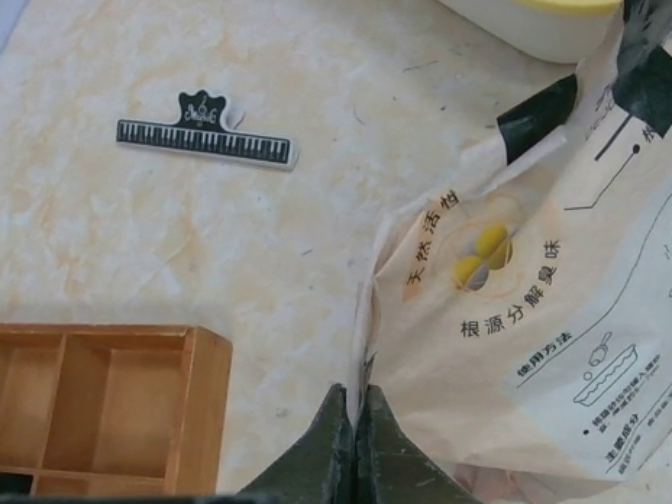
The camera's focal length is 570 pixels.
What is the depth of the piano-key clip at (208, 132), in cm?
39.3
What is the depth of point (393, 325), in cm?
14.3
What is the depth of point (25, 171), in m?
0.448
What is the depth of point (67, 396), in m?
0.341
